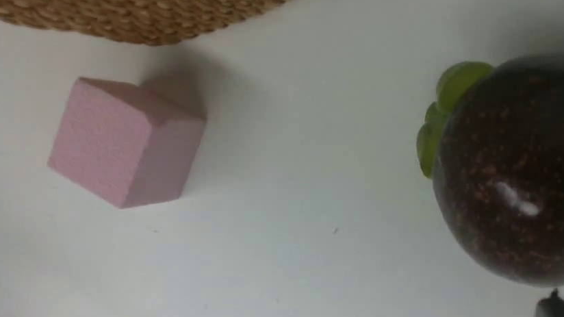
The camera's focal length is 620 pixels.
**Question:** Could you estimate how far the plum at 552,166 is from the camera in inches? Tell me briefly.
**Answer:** Looking through the camera, the plum at 552,166 is about 5.5 inches away.

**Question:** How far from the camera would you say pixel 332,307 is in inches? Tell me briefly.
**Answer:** Seen from the camera, pixel 332,307 lies at a depth of 9.2 inches.

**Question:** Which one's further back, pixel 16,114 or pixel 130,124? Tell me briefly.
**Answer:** Of pixel 16,114 and pixel 130,124, the more remote from the camera is pixel 16,114.

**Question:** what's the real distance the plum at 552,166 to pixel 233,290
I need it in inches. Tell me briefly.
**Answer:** The segment joining the plum at 552,166 and pixel 233,290 has a length of 5.9 inches.

